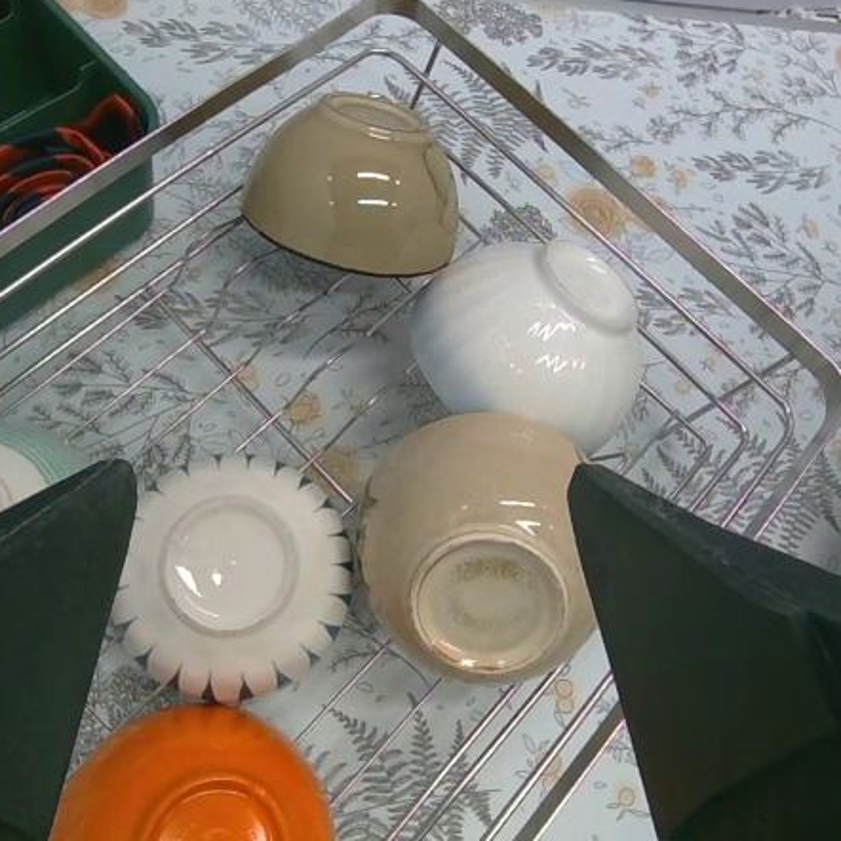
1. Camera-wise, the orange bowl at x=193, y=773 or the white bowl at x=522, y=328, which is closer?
The orange bowl
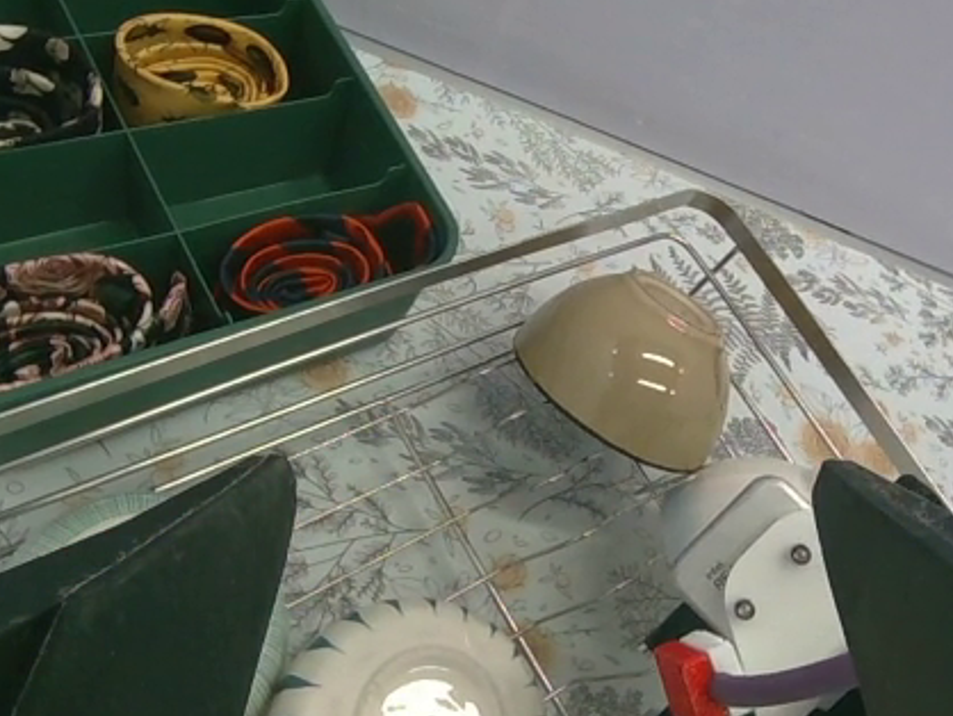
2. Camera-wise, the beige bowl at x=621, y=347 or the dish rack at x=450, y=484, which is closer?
The beige bowl
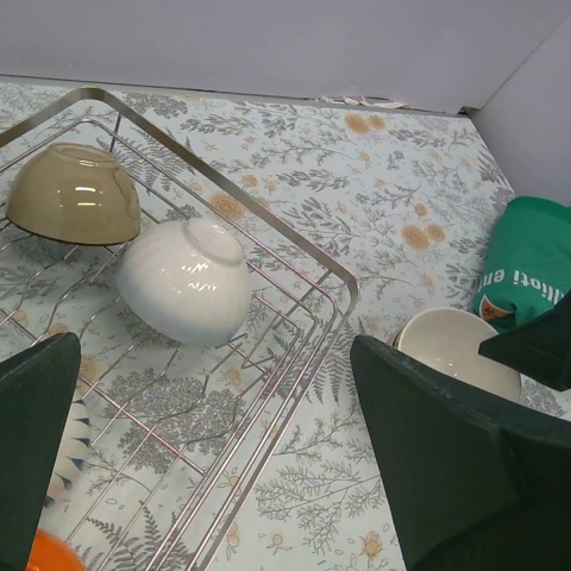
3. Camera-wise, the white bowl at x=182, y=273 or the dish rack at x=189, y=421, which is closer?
The white bowl
